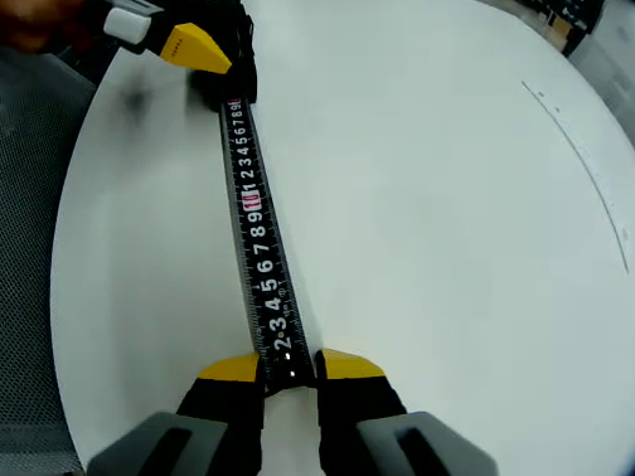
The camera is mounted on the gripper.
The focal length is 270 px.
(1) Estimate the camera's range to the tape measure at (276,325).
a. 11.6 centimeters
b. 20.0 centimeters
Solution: a
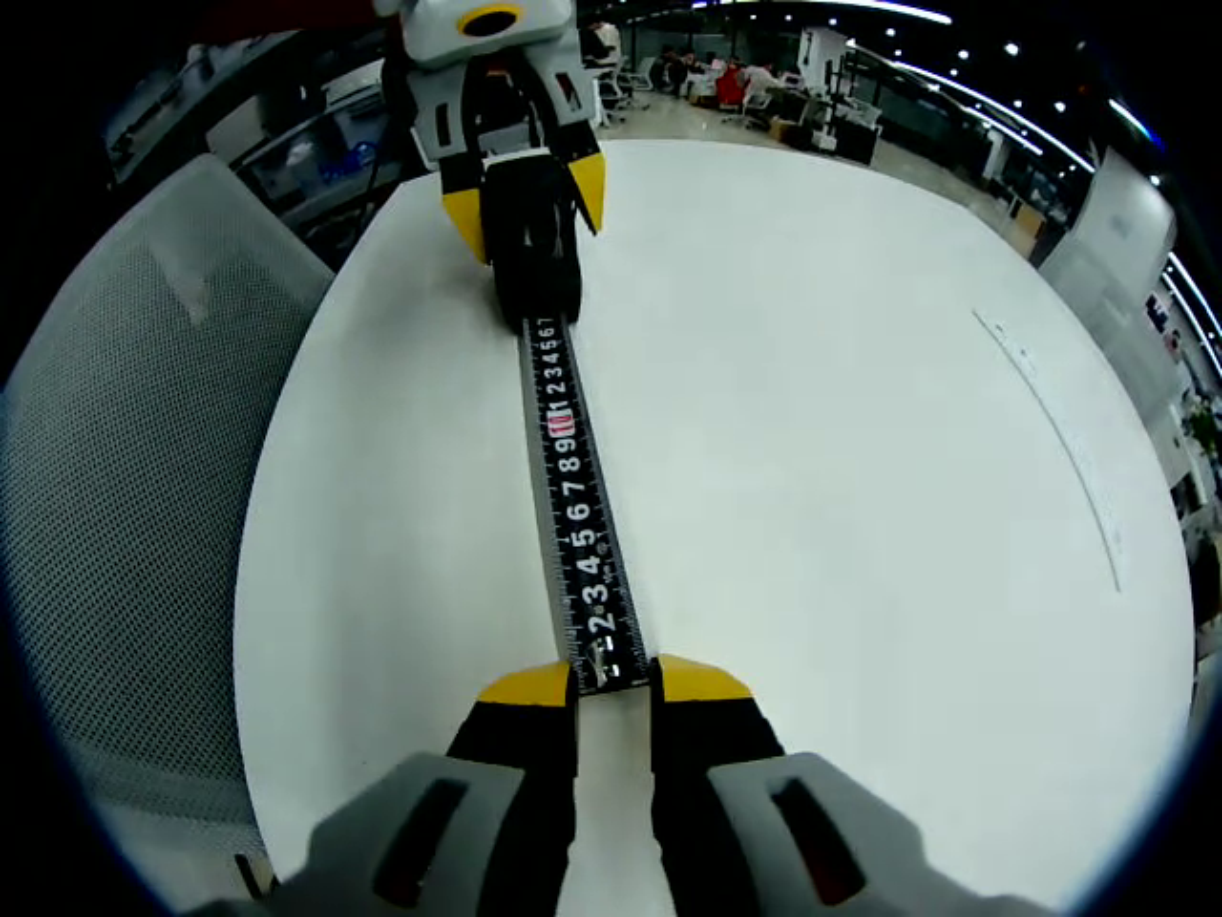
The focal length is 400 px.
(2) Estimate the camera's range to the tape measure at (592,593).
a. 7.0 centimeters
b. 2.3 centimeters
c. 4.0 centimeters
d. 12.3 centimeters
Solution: d
